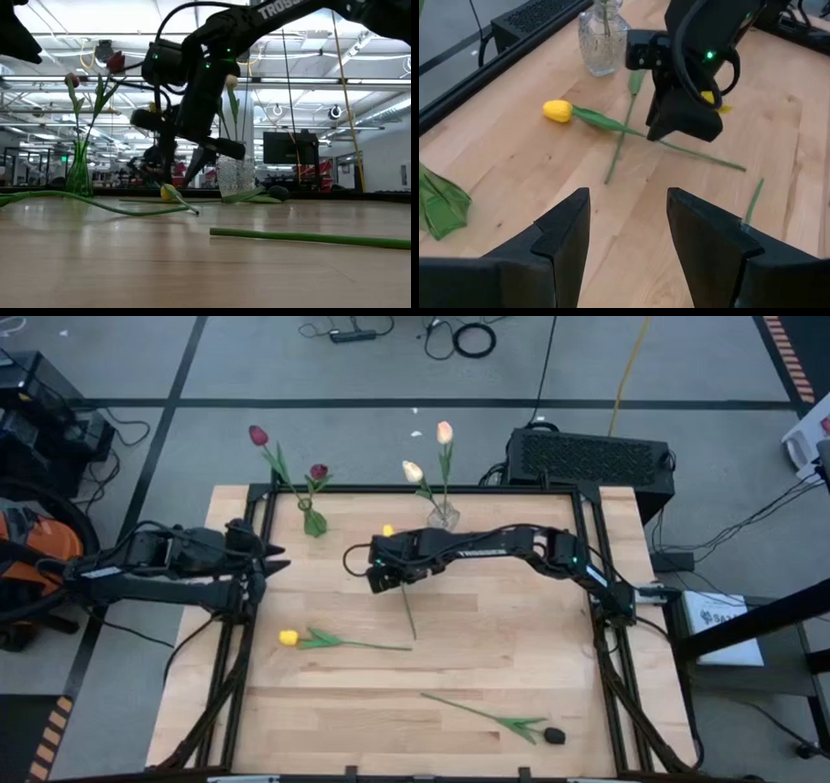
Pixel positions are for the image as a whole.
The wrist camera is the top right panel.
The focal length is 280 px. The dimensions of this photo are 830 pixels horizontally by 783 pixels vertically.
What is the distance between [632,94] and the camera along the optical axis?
48.2 cm

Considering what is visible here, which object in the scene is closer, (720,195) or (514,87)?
(720,195)

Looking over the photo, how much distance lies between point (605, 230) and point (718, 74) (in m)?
0.394

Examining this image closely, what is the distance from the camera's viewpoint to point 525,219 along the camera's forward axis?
0.326 m

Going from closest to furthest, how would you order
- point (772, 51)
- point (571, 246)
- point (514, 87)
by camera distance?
point (571, 246)
point (514, 87)
point (772, 51)

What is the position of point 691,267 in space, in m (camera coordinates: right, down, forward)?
(0.020, 0.035, 0.085)

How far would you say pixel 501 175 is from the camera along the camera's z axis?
1.154 feet

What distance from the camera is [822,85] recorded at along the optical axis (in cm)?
59.6

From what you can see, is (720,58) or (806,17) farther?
(806,17)

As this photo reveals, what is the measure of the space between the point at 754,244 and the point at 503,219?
31.5 cm

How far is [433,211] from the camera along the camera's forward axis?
27.0cm

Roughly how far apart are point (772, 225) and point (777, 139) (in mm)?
165

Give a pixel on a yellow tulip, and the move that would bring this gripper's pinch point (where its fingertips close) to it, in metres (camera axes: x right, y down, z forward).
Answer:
(556, 110), offset (-0.102, -0.083, 0.291)

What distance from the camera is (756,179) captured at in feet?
1.396

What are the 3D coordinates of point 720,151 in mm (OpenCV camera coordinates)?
(148, -3, 444)

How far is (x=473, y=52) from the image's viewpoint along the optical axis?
1711 millimetres

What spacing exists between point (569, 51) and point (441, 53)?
1.605m

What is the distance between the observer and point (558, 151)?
0.390 m
